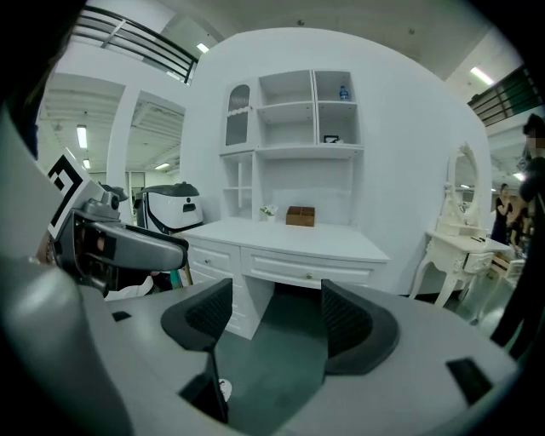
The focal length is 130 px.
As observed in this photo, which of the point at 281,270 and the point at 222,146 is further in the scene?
the point at 222,146

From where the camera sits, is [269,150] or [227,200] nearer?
[269,150]

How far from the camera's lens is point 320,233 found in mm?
690

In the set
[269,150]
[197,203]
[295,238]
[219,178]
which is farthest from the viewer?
[197,203]

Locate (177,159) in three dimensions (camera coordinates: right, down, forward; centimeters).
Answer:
(-340.1, -204.9, 373.4)

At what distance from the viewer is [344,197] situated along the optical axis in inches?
36.51

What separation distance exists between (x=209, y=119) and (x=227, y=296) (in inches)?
73.12

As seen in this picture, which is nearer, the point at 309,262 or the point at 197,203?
the point at 309,262

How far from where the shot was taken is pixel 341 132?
2.715ft

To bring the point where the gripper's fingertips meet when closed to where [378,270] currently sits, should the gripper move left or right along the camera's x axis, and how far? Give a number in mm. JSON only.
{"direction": "right", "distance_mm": 410}

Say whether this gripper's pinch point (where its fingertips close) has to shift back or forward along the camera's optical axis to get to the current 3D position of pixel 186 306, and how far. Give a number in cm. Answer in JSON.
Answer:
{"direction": "back", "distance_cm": 5.9}

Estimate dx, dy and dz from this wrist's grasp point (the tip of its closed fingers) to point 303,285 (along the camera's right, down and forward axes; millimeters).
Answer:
(131, 229, 383)

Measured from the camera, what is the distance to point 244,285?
1.950 ft

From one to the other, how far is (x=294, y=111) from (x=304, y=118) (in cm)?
12.8

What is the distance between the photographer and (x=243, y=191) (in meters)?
1.164

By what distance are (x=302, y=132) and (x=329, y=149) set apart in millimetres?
349

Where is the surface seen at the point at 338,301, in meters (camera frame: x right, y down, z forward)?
(0.038, 0.049, 0.062)

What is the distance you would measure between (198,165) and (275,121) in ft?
3.449

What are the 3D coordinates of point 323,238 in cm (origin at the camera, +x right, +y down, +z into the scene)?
(25.0, 10.4, 62.2)

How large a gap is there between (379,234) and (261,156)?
3.618 ft

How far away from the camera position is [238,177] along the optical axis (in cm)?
110.7

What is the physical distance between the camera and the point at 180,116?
1494 millimetres

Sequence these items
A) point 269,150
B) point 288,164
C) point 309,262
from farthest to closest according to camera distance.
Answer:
1. point 288,164
2. point 269,150
3. point 309,262

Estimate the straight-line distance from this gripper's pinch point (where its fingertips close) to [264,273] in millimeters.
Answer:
468

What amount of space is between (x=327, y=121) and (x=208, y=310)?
3.990ft

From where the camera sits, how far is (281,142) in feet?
3.207

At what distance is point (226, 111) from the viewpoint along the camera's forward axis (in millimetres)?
802
